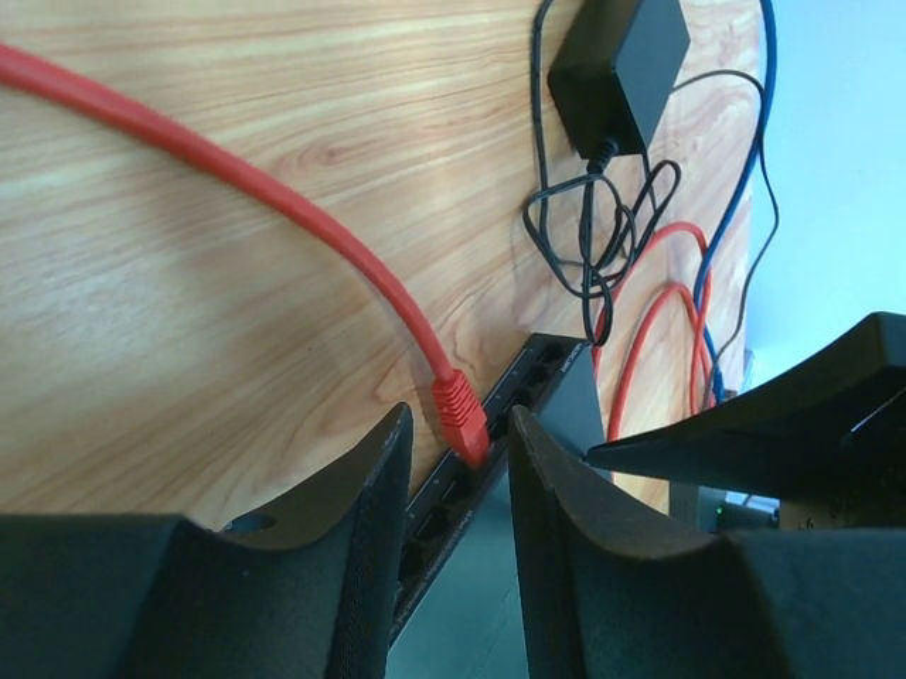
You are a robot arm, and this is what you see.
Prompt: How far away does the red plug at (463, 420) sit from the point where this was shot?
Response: 17 cm

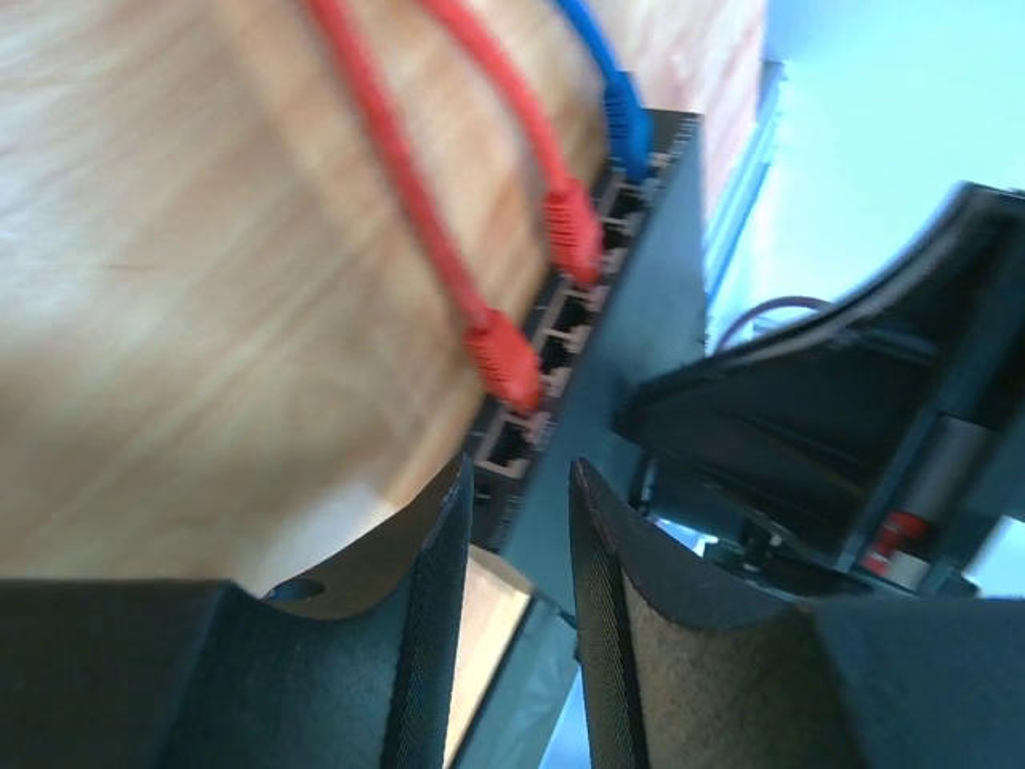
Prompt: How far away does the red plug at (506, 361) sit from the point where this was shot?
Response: 15 cm

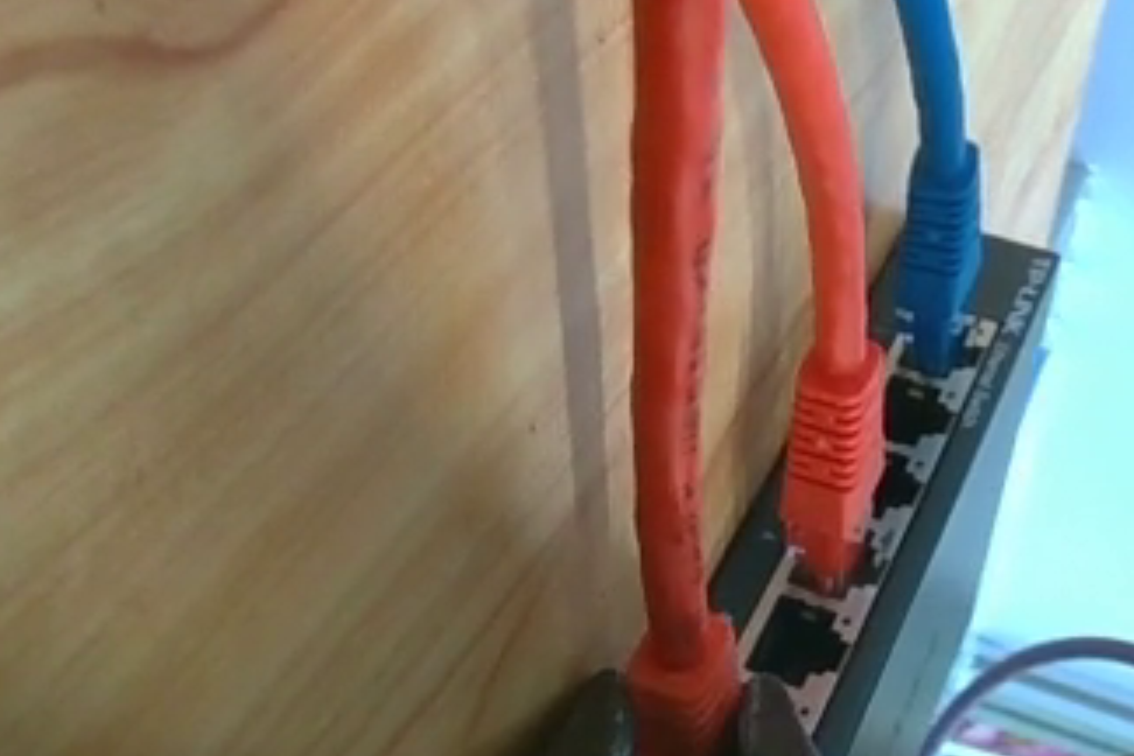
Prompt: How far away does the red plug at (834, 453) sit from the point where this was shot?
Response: 16 cm

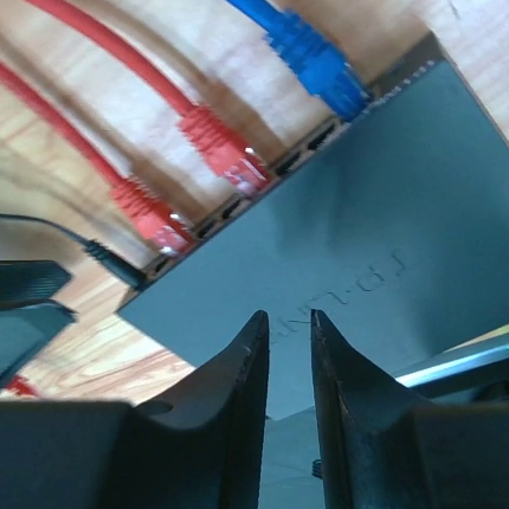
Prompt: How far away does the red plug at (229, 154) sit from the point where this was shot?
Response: 15 cm

